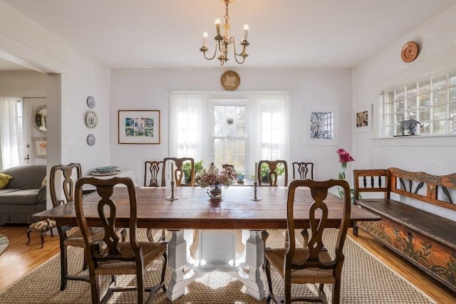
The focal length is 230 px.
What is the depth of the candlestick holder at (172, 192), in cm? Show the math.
Edge pixels: (171, 181), (176, 200)
Real size ≈ 17.8 cm
Size in the image = √((176 − 171)² + (200 − 181)²) = 20 px
Distance from the camera = focal length × real size / size in the image = 230 × 17.8 / 20 = 204.7 cm
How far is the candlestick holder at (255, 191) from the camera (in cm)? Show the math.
Edge pixels: (253, 181), (258, 201)
Real size ≈ 18.2 cm
Size in the image = √((258 − 253)² + (201 − 181)²) = 21 px
Distance from the camera = focal length × real size / size in the image = 230 × 18.2 / 21 = 199.3 cm
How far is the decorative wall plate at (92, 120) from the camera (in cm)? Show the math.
Edge pixels: (91, 110), (91, 128)
Real size ≈ 29.9 cm
Size in the image = 128 − 110 = 18 px
Distance from the camera = focal length × real size / size in the image = 230 × 29.9 / 18 = 382.1 cm
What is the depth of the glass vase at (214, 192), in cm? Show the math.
Edge pixels: (214, 184), (214, 200)
Real size ≈ 14.4 cm
Size in the image = 200 − 184 = 16 px
Distance from the camera = focal length × real size / size in the image = 230 × 14.4 / 16 = 207.0 cm
